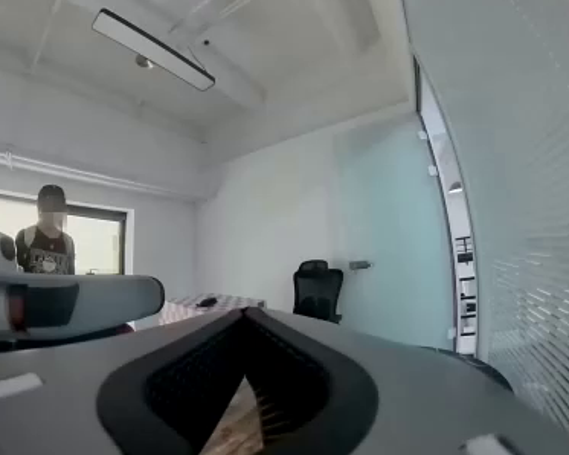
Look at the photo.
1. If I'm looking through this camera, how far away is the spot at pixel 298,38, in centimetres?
224.0 centimetres
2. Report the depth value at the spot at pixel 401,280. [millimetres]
2093 millimetres
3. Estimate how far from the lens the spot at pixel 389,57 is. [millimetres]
2223 millimetres
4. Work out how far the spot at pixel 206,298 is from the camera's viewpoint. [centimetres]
217.7 centimetres
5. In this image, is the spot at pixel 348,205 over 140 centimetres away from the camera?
Yes
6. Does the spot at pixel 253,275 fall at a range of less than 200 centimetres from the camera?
No
